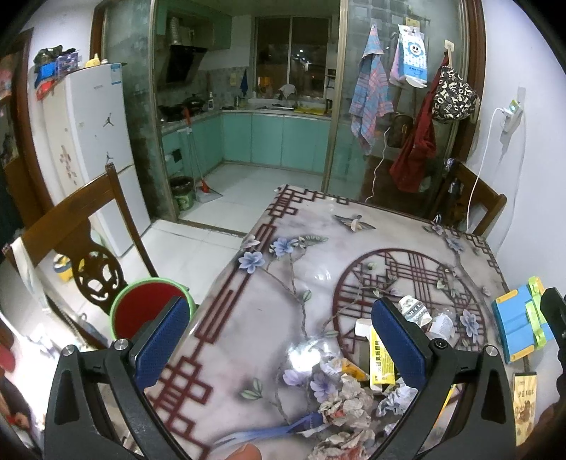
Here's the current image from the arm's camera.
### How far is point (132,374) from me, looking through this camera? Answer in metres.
about 0.051 meters

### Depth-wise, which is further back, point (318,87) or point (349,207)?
point (318,87)

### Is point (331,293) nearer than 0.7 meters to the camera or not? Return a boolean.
true

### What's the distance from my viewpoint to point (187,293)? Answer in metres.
about 0.484 meters

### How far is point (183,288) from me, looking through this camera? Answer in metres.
about 0.497 meters

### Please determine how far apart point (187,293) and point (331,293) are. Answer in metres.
about 0.340 meters

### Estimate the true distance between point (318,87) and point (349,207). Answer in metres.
about 2.559 meters

